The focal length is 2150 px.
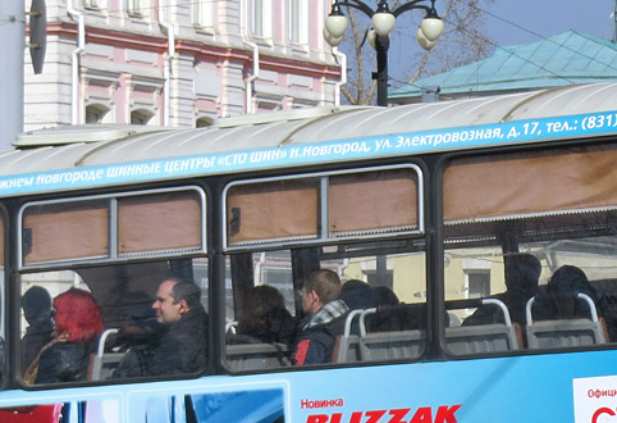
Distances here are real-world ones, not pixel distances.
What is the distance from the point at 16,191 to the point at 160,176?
0.94m

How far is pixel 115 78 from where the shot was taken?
147 feet

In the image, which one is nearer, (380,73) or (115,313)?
(115,313)

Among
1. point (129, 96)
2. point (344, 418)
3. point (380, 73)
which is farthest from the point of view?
point (129, 96)

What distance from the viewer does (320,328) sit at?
1043cm

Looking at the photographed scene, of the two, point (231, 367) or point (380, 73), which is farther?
point (380, 73)

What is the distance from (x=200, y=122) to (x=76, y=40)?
401 centimetres

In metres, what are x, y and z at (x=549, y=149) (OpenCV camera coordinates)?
(1.11, -0.28, 9.88)

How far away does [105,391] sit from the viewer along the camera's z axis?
11095mm

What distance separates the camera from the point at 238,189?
1082cm

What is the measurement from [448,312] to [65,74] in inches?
1344

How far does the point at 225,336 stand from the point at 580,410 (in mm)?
1991

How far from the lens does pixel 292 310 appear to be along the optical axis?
10544mm

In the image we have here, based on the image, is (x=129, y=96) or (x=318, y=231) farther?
(x=129, y=96)

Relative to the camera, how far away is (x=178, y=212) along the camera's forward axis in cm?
1100

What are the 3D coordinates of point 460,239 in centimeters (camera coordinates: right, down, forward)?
(71, 13, 1012)

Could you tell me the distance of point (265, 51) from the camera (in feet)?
162

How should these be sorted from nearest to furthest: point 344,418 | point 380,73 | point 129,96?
point 344,418
point 380,73
point 129,96

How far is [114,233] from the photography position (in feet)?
36.7

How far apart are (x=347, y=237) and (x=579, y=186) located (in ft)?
4.11

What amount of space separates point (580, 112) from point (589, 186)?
14.0 inches

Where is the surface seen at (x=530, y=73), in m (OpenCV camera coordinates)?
(6.57, -4.06, 63.84)

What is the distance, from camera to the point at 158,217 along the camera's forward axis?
11043 mm
